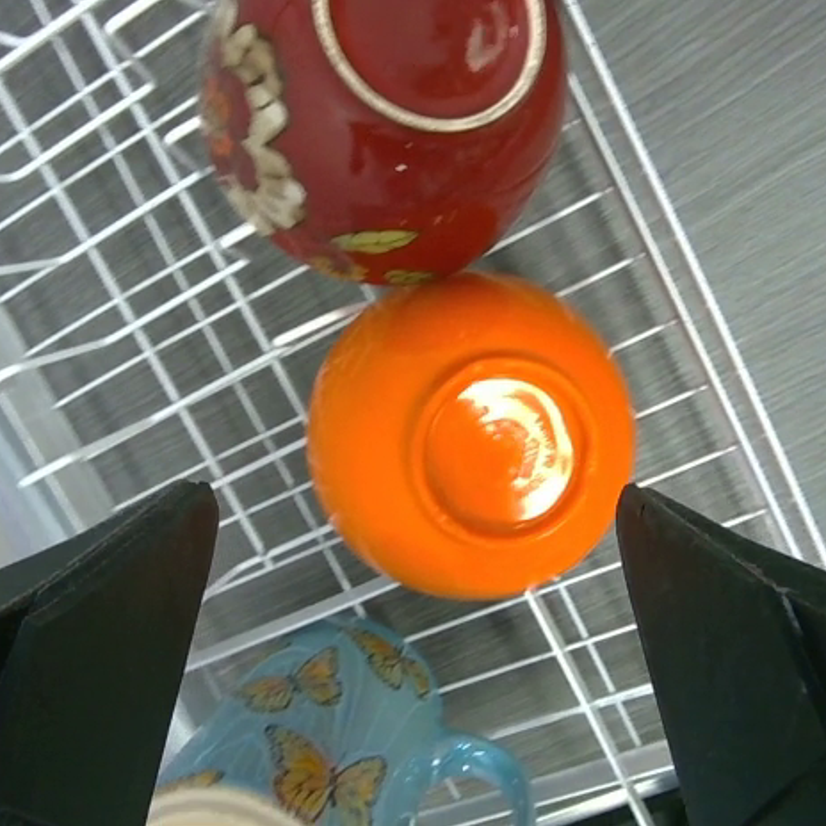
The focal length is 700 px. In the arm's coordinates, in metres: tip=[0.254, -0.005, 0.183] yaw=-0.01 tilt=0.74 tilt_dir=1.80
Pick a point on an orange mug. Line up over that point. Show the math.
Orange mug: at (474, 433)
Going straight down, the gripper lands at: (454, 445)
Gap right in the picture: about 0.005 m
Gap up in the picture: about 0.004 m
Picture right, in the arm's axes = (cos(yaw), sin(yaw)) = (cos(-0.01), sin(-0.01)) = (1.000, -0.010)
Picture up, in the arm's axes = (-sin(yaw), cos(yaw)) = (0.010, 1.000)
Move = gap right * picture right + gap up * picture up = 0.005 * (1.000, -0.010) + 0.004 * (0.010, 1.000) = (0.005, 0.004) m
Target = tip + move = (0.254, -0.005) + (0.005, 0.004) = (0.259, -0.001) m
Distance to move = sqrt(0.005^2 + 0.004^2) = 0.006 m
Lined up before moving (within 0.02 m)? 0.006 < 0.02, so yes
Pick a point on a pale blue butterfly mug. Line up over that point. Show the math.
Pale blue butterfly mug: at (332, 769)
Going straight down, the gripper lands at: (454, 445)
Gap right in the picture: about -0.036 m
Gap up in the picture: about -0.101 m
Picture right, in the arm's axes = (cos(yaw), sin(yaw)) = (cos(-0.01), sin(-0.01)) = (1.000, -0.010)
Picture up, in the arm's axes = (-sin(yaw), cos(yaw)) = (0.010, 1.000)
Move = gap right * picture right + gap up * picture up = -0.036 * (1.000, -0.010) + (-0.101) * (0.010, 1.000) = (-0.037, -0.101) m
Target = tip + move = (0.254, -0.005) + (-0.037, -0.101) = (0.217, -0.106) m
Distance to move = sqrt((-0.037)^2 + (-0.101)^2) = 0.108 m
Lined up before moving (within 0.02 m)? 0.108 >= 0.02, so no
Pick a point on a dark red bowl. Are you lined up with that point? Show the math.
Dark red bowl: at (396, 104)
Going straight down, the gripper lands at: (454, 445)
Gap right in the picture: about -0.012 m
Gap up in the picture: about 0.088 m
Picture right, in the arm's axes = (cos(yaw), sin(yaw)) = (cos(-0.01), sin(-0.01)) = (1.000, -0.010)
Picture up, in the arm's axes = (-sin(yaw), cos(yaw)) = (0.010, 1.000)
Move = gap right * picture right + gap up * picture up = -0.012 * (1.000, -0.010) + 0.088 * (0.010, 1.000) = (-0.011, 0.088) m
Target = tip + move = (0.254, -0.005) + (-0.011, 0.088) = (0.243, 0.083) m
Distance to move = sqrt((-0.011)^2 + 0.088^2) = 0.089 m
Lined up (within 0.02 m)? 0.089 >= 0.02, so no
